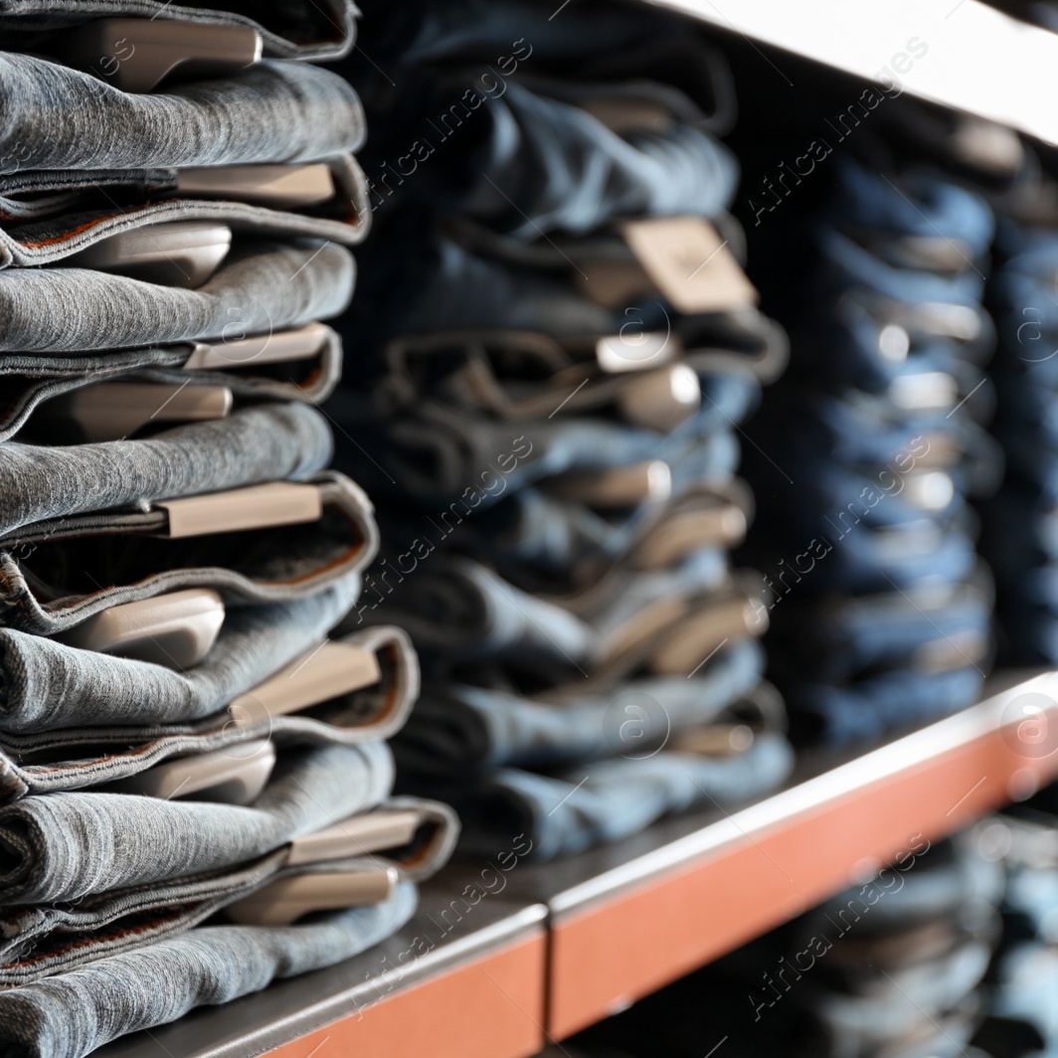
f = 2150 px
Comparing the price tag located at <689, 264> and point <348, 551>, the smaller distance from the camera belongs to point <348, 551>.
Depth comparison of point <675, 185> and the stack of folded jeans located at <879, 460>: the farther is the stack of folded jeans located at <879, 460>.
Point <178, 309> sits 84.0 centimeters from the camera.
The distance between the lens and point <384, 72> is 100.5 centimeters.
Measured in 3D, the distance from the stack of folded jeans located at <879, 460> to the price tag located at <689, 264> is 23.4 centimeters.
